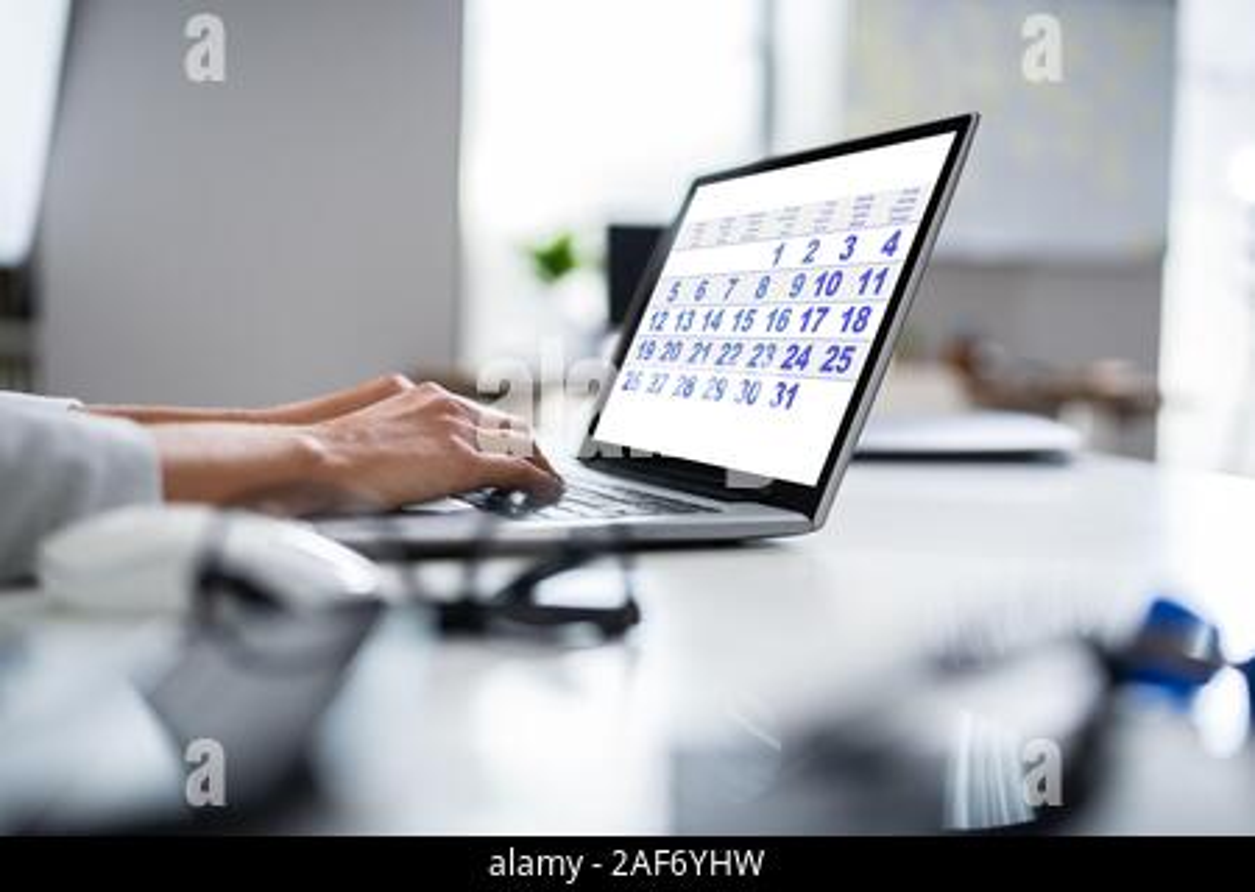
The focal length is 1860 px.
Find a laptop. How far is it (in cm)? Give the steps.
Location: (737, 355)
Edges: (363, 550), (977, 121)
Size in pixels = √((977 - 363)² + (550 - 121)²) = 749 px
True size ≈ 38.0 cm
Depth = focal length · true size / size in pixels = 1860 · 38.0 / 749 = 94.4 cm
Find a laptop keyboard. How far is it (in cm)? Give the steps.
Location: (584, 503)
Edges: (458, 497), (715, 511)
Size in pixels = √((715 - 458)² + (511 - 497)²) = 257 px
True size ≈ 12.8 cm
Depth = focal length · true size / size in pixels = 1860 · 12.8 / 257 = 92.6 cm
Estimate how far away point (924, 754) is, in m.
0.608
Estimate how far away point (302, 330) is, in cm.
127.9
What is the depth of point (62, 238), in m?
1.206
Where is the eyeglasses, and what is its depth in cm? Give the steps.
Location: (531, 583)
Edges: (408, 595), (631, 581)
Size in pixels = √((631 - 408)² + (595 - 581)²) = 223 px
True size ≈ 8.7 cm
Depth = focal length · true size / size in pixels = 1860 · 8.7 / 223 = 72.6 cm
